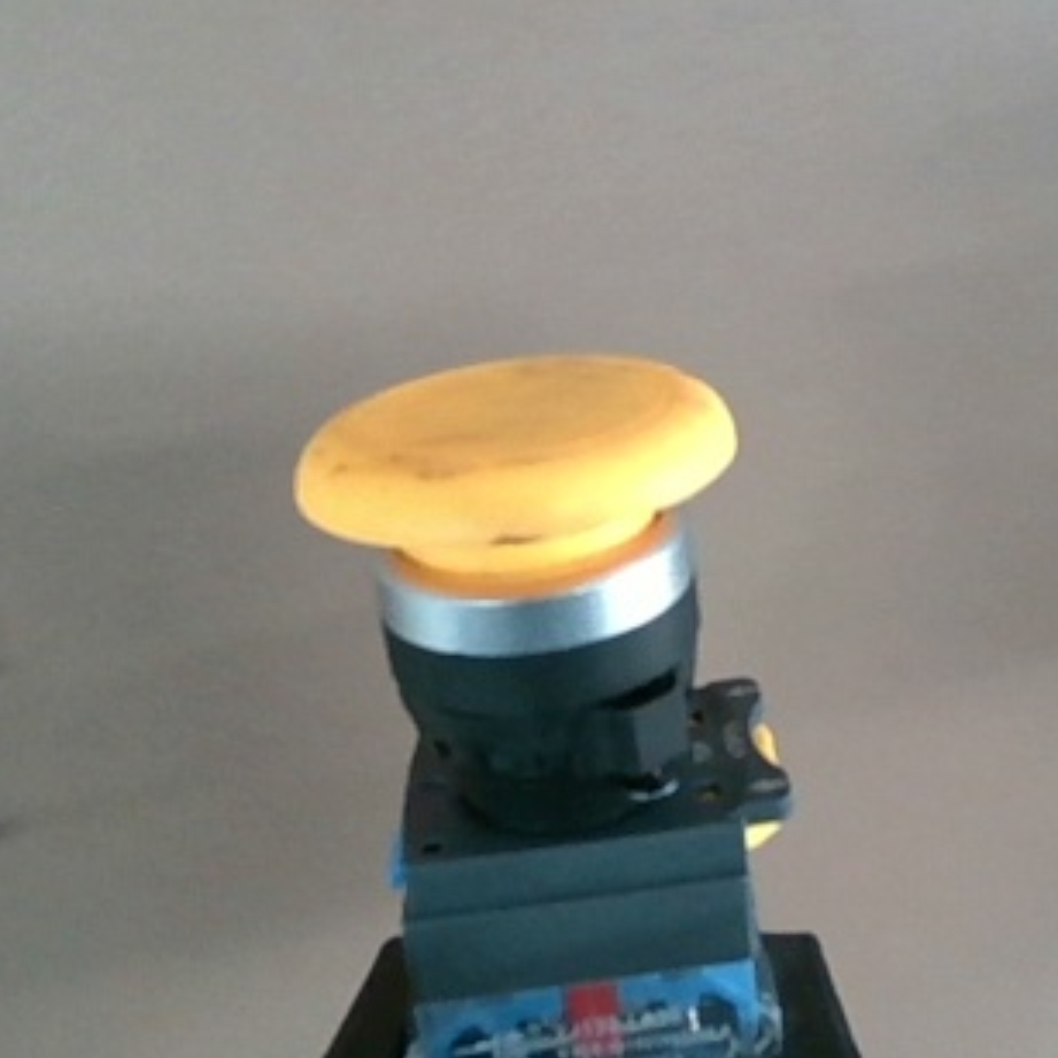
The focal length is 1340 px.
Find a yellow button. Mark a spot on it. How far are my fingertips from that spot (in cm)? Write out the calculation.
Where the fingertips would meet: at (606, 1009), depth ~ 16.4 cm
Yellow button: at (511, 449), depth ~ 11.2 cm
Forward = object depth - fingertip depth = 11.2 - 16.4 = -5.2 cm
Right of the fingertips ~ -0.5 cm
Down from the fingertips ~ -6.7 cm
Straight-line distance = sqrt(forward**2 + right**2 + down**2) = sqrt((-5.2)**2 + (-0.5)**2 + (-6.7)**2) = 8.5 cm
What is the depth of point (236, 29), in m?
0.229
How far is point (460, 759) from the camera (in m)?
0.121
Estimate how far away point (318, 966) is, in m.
0.286
